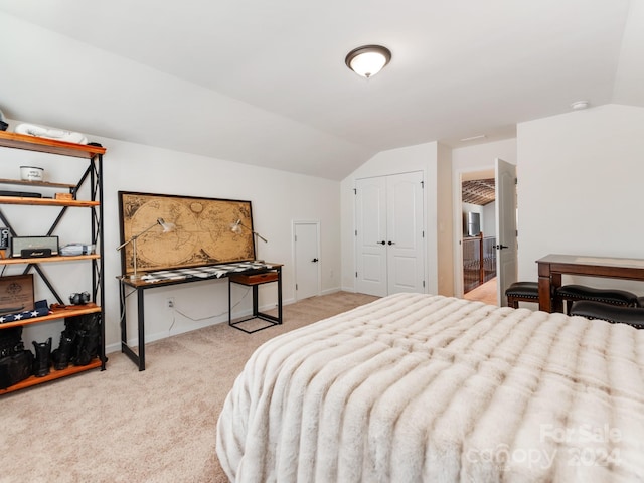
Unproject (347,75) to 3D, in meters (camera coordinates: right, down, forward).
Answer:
(0.21, -1.38, 2.51)

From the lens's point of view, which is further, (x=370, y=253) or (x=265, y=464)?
(x=370, y=253)

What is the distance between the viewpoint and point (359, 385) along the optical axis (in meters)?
0.99

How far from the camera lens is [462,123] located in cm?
367

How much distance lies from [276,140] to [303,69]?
1.53 meters

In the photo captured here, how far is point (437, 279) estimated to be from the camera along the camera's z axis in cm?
453

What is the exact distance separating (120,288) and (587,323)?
3.70 meters

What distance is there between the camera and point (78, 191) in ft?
9.17

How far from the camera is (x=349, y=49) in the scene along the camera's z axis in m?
2.16

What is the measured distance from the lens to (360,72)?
227 cm

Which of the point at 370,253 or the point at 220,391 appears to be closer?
the point at 220,391

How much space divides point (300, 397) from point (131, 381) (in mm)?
2070

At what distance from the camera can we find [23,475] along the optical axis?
4.94 feet

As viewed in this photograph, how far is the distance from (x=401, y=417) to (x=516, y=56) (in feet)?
8.75

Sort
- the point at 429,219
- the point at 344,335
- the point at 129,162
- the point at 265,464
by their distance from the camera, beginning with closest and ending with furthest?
1. the point at 265,464
2. the point at 344,335
3. the point at 129,162
4. the point at 429,219

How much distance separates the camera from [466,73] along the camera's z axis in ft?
8.23

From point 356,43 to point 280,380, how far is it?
7.09ft

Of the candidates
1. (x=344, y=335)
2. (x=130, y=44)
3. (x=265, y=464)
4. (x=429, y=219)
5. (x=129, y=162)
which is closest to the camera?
(x=265, y=464)

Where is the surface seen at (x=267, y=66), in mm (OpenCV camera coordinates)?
(-431, -1371, 2367)

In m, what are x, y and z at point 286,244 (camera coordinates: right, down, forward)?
(-0.56, 0.04, 4.73)

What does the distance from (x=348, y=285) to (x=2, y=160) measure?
15.5 feet

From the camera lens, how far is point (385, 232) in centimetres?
513

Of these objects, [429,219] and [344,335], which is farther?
[429,219]
